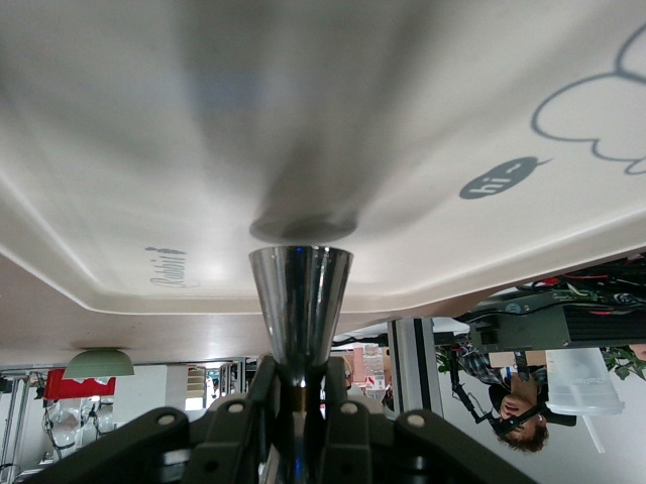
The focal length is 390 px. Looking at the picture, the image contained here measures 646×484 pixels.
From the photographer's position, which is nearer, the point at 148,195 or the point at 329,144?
the point at 329,144

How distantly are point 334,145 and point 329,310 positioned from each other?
0.216 feet

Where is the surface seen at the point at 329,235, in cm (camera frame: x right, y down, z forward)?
(0.1, -0.4, 16.0)

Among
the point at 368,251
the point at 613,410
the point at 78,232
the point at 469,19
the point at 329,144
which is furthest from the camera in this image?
the point at 613,410

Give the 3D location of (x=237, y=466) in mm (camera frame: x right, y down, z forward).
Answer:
(-20, 49, 87)

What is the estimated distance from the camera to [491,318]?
0.44 m

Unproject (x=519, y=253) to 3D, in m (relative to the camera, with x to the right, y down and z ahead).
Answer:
(0.099, 0.004, 0.200)

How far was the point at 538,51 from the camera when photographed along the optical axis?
0.07m

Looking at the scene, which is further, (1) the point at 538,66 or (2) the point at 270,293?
(2) the point at 270,293

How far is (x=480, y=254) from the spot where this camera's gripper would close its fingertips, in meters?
0.12

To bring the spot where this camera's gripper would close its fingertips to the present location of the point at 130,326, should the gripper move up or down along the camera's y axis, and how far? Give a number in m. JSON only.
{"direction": "down", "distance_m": 0.028}

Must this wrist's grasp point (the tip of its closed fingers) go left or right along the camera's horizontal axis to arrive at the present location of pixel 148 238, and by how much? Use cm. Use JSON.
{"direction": "left", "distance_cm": 5.8}

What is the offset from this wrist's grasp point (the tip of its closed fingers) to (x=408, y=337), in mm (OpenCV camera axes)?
(100, 38, 266)

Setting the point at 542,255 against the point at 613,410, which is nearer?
the point at 542,255

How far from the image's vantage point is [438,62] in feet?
0.23

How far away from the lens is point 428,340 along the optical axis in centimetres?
43.2

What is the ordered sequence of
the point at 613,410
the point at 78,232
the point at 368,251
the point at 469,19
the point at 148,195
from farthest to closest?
the point at 613,410 → the point at 368,251 → the point at 78,232 → the point at 148,195 → the point at 469,19

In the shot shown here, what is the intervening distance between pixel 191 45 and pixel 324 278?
0.09m

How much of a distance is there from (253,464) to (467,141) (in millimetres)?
107

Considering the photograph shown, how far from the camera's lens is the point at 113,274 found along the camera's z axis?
0.20 metres

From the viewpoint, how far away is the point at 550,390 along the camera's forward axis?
0.73 m

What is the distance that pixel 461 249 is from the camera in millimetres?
191

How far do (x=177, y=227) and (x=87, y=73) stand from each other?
79mm

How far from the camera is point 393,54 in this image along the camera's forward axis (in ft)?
0.22

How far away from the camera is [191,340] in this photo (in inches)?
26.42

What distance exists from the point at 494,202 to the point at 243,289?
0.17 m

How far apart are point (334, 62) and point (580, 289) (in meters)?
0.32
